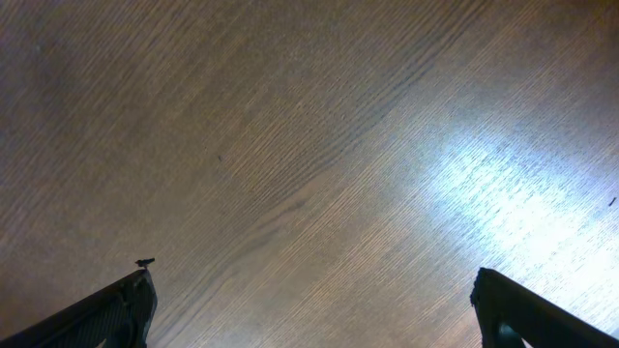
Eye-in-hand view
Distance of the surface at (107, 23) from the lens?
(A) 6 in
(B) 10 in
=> B
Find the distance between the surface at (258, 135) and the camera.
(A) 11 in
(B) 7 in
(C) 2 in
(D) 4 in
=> A
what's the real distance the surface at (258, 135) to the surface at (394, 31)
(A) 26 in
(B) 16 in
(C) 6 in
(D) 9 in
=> C
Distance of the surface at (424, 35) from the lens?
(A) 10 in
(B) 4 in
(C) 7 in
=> A
